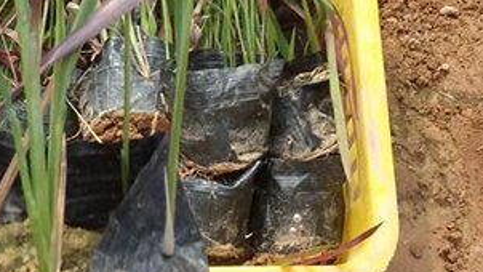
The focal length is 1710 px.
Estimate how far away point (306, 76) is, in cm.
119.9
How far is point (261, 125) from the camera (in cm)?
116.3
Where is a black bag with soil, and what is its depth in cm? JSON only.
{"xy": [226, 112], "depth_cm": 115.3}
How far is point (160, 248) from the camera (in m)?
0.90
